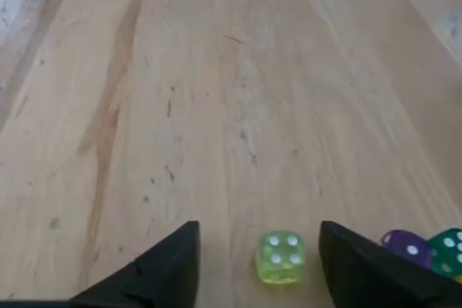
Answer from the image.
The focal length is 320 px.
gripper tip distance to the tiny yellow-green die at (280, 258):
1 cm
